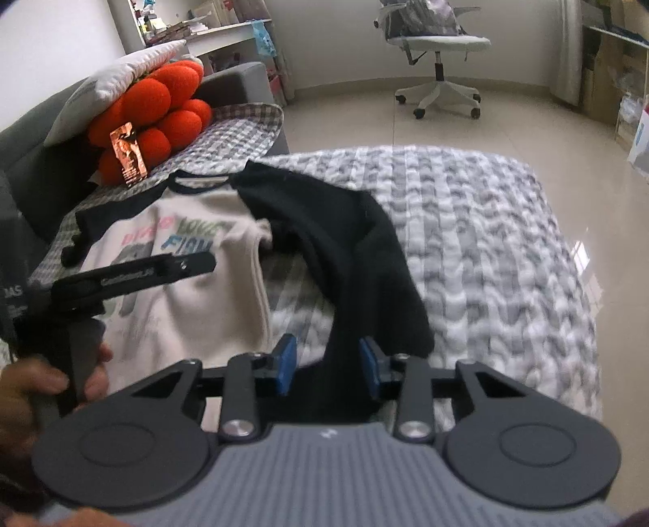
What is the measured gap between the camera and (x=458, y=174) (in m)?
0.33

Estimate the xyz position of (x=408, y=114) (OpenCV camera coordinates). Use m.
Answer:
(0.468, -0.879, 1.516)

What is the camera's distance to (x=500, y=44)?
4.699ft

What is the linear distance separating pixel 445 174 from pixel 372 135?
120.2 centimetres

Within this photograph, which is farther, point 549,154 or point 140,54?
point 549,154

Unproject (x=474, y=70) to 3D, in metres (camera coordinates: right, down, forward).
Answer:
(1.089, -1.461, 1.668)

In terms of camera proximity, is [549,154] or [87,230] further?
[549,154]

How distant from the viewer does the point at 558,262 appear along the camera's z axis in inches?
9.10

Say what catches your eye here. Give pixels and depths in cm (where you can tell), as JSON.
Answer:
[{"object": "black sleeve", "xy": [357, 260]}, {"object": "white office chair", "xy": [438, 52]}, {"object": "grey-and-white quilted bed", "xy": [487, 243], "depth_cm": 24.9}, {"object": "white pillow", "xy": [118, 87], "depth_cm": 50.5}]

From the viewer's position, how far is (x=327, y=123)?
1.61 metres

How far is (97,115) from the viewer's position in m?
0.53

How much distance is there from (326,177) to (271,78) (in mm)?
1962

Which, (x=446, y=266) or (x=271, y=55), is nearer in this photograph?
(x=446, y=266)

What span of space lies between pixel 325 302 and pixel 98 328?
0.18 m

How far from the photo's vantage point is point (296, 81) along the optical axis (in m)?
2.04

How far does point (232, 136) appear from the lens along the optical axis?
706 mm

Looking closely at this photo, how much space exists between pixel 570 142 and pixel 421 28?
98.9cm

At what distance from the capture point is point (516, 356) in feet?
0.57
